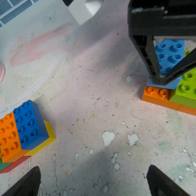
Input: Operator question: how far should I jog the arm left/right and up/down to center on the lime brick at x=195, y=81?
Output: right: 114 mm; up: 54 mm
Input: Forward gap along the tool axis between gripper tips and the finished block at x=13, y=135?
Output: 58 mm
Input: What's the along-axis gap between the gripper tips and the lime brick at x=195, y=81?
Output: 59 mm
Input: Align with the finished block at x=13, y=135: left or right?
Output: left
